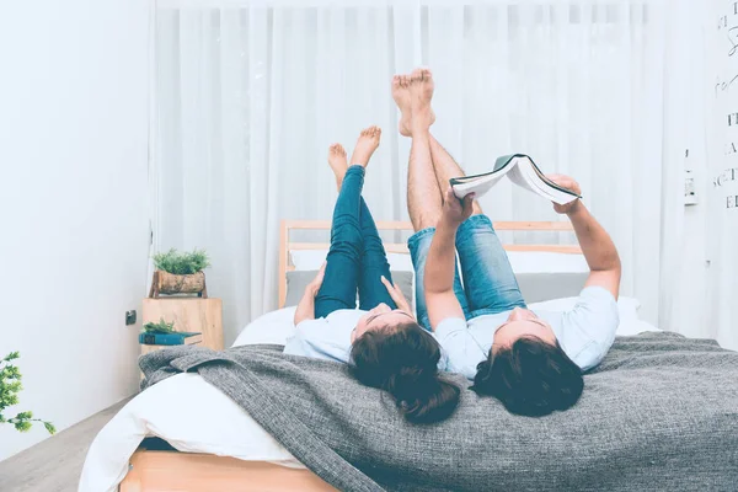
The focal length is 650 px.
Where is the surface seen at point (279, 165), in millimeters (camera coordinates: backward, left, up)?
(-3432, 472, 426)

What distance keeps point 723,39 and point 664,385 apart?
2.54 m

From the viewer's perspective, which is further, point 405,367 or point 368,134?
point 368,134

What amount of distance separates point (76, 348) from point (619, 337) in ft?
6.99

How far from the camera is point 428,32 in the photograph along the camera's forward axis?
11.2 feet

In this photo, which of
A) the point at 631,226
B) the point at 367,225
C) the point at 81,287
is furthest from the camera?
the point at 631,226

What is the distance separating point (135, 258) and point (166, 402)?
2.36 m

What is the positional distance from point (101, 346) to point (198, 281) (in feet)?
1.70

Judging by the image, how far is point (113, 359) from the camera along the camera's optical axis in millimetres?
3070

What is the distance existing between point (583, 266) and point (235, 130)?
6.19 feet

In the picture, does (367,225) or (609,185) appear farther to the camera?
(609,185)

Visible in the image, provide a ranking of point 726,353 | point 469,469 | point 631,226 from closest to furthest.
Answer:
point 469,469 < point 726,353 < point 631,226

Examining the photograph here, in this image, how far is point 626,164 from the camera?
3.29 metres

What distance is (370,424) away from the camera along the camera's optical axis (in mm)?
1104

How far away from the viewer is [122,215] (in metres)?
3.20

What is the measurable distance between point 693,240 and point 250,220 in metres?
2.33

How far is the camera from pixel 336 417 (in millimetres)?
1119

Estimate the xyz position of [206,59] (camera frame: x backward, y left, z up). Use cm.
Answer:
(-345, 87, 99)

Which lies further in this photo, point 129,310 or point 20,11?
point 129,310

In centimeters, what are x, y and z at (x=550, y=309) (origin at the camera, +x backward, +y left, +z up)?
(-239, -67, -23)

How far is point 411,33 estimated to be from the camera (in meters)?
3.41

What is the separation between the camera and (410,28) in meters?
3.41

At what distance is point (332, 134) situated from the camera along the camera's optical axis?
11.2 ft
